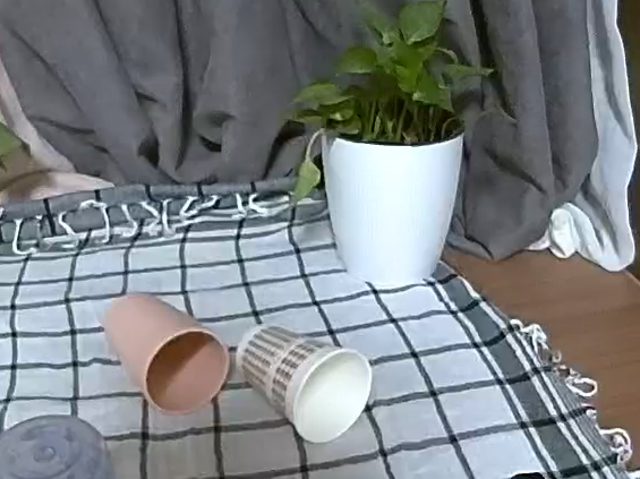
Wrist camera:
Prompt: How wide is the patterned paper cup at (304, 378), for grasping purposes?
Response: 2.4 inches

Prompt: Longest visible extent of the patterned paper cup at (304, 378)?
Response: 4.1 inches

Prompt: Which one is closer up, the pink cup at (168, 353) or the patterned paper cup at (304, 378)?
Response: the patterned paper cup

